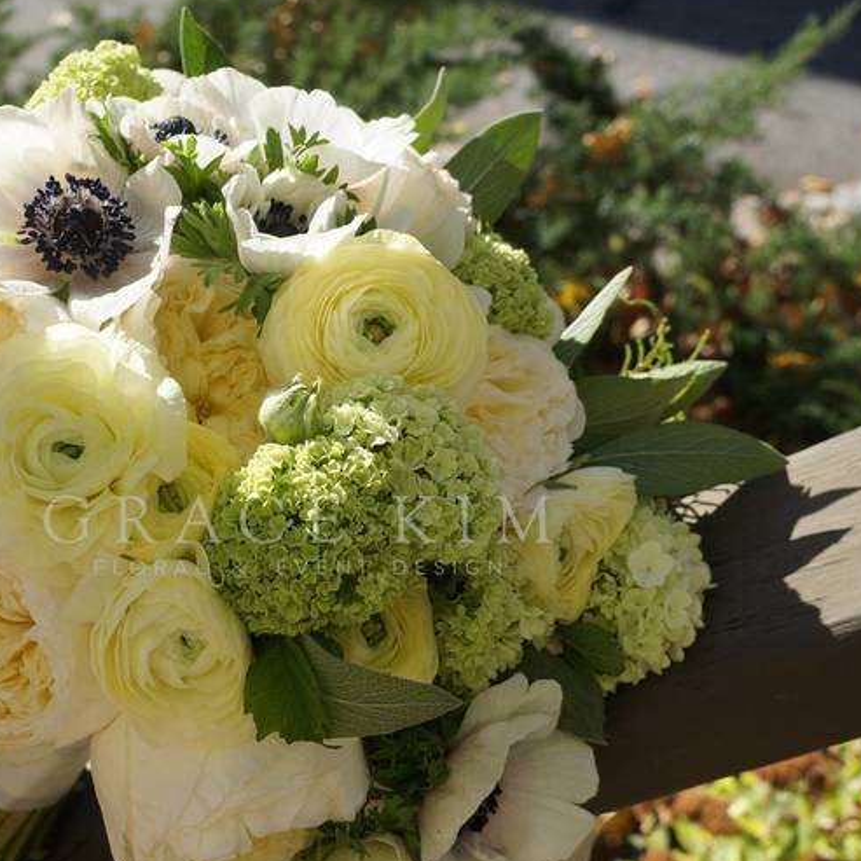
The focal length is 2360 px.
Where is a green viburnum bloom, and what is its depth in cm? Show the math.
Location: (351, 509)
Opposite edges: (222, 589), (477, 435)
Span in the image = sqrt((477 - 222)**2 + (589 - 435)**2) = 298 px
Physical span ~ 8.3 cm
Depth = focal length * physical span / span in the image = 2360 * 8.3 / 298 = 65.7 cm
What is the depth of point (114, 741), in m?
0.70
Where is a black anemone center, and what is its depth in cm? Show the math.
Location: (77, 226)
Opposite edges: (28, 201), (130, 252)
Span in the image = sqrt((130 - 28)**2 + (252 - 201)**2) = 114 px
Physical span ~ 3.4 cm
Depth = focal length * physical span / span in the image = 2360 * 3.4 / 114 = 70.4 cm
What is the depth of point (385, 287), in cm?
69.4
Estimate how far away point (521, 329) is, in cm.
75.1
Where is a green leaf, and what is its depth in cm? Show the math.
Location: (687, 458)
Opposite edges: (585, 458), (785, 460)
Span in the image = sqrt((785 - 585)**2 + (460 - 458)**2) = 200 px
Physical span ~ 6.4 cm
Depth = focal length * physical span / span in the image = 2360 * 6.4 / 200 = 75.5 cm
